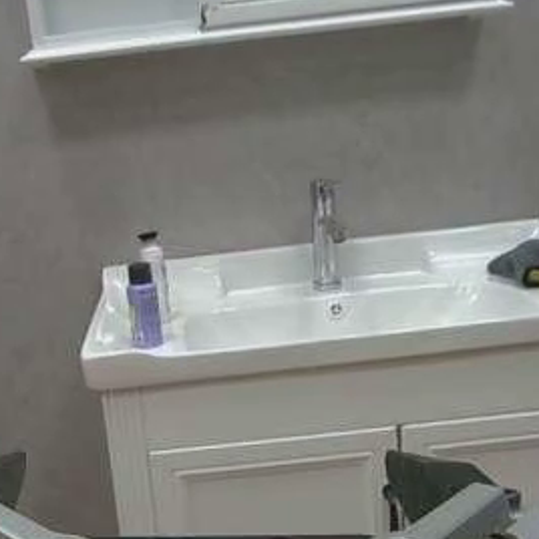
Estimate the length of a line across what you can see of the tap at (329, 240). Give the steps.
Real span ≈ 18.8 cm
Edges: (329, 182), (329, 290)
Span in pixels = 290 − 182 = 108 px
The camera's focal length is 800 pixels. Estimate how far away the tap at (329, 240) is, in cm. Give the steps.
Depth = focal length × real span / span in pixels = 800 × 18.8 / 108 = 139.3 cm
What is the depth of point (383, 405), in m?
1.020
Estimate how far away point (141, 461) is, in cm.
104.2
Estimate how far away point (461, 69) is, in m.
1.368
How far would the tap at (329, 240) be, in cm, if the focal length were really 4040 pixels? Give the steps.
Depth = focal length × real span / span in pixels = 4040 × 18.8 / 108 = 703.3 cm
